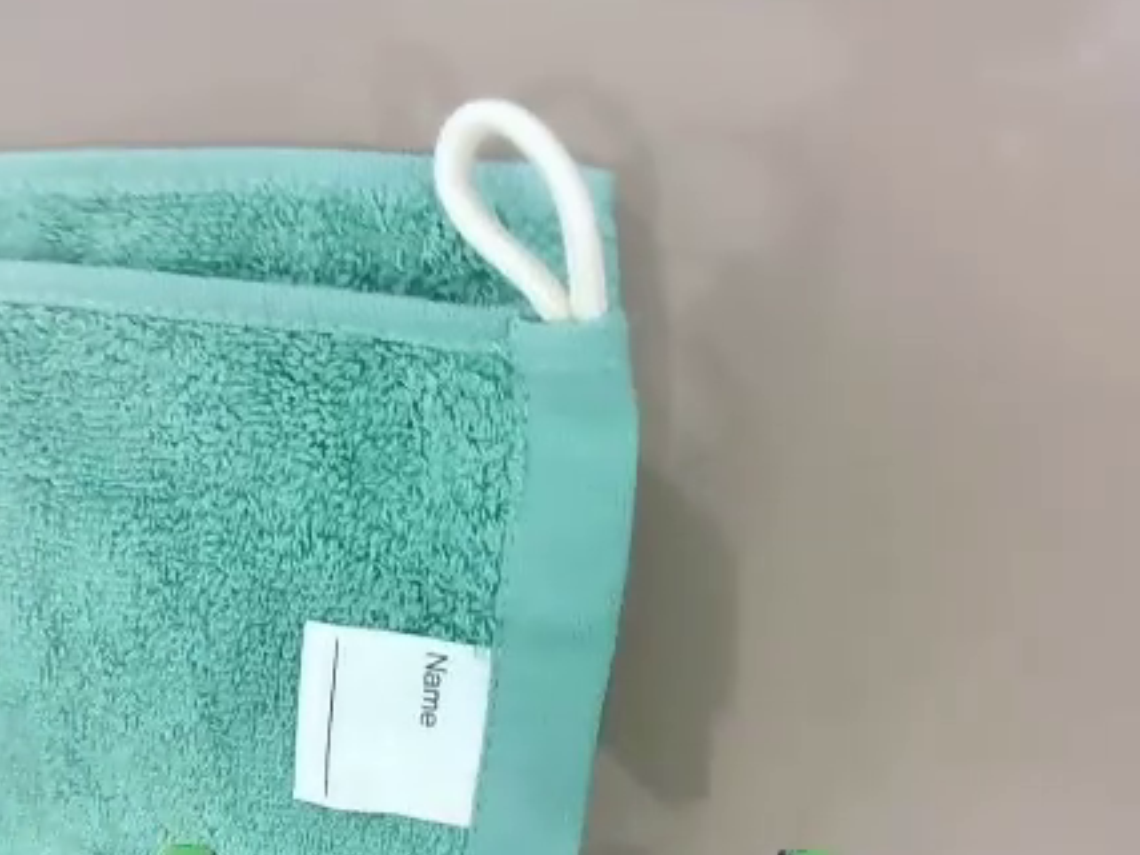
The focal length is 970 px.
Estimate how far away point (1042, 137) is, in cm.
13.6
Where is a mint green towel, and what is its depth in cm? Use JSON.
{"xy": [59, 581], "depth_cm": 16.0}
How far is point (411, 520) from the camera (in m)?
0.155
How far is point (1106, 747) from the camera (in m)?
0.162
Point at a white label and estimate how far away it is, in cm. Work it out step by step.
Location: (395, 725)
Endpoints: (299, 713), (484, 736)
Size in pixels = √((484 − 299)² + (736 − 713)²) = 186 px
True size ≈ 3.2 cm
Distance from the camera = focal length × true size ÷ size in pixels = 970 × 3.2 ÷ 186 = 16.7 cm
